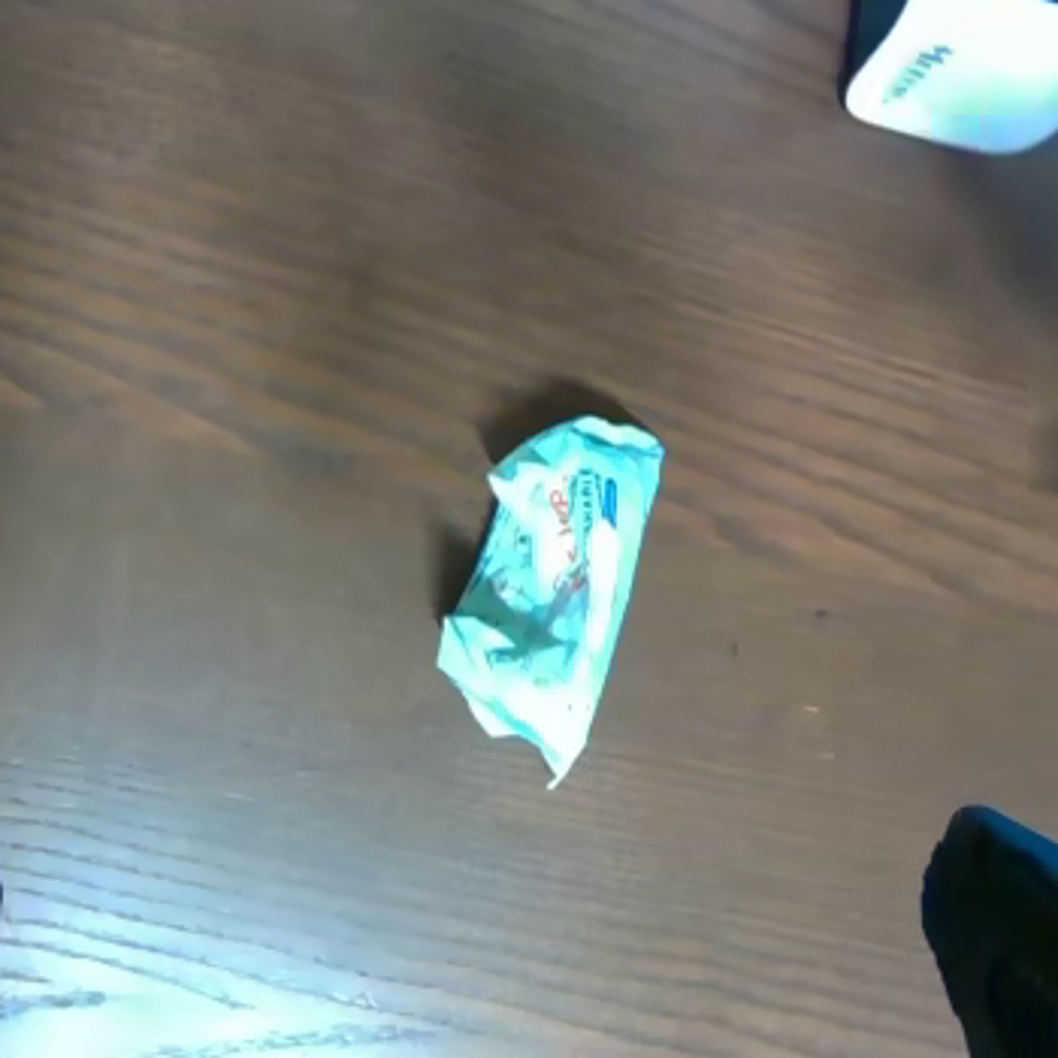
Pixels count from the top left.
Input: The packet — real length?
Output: The length of the packet is about 113mm.
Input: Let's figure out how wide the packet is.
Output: The width of the packet is 51mm.
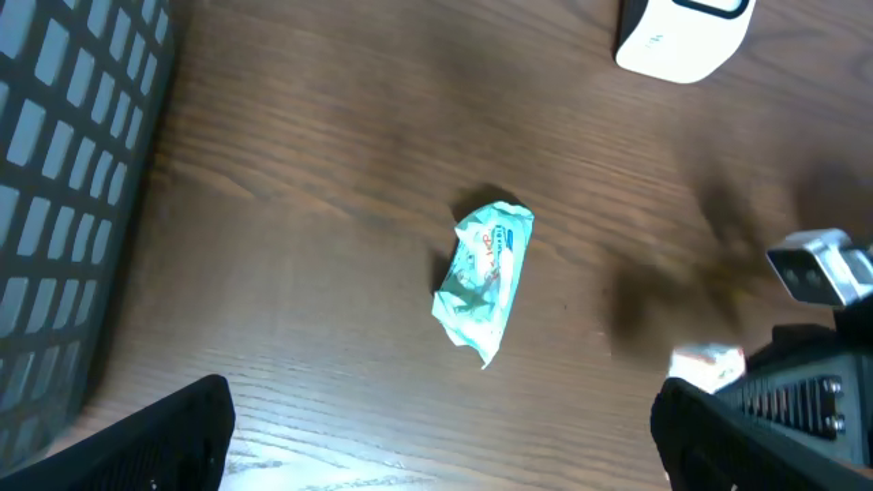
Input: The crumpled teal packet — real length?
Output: The length of the crumpled teal packet is about 113mm.
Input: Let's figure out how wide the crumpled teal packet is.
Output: The width of the crumpled teal packet is 51mm.
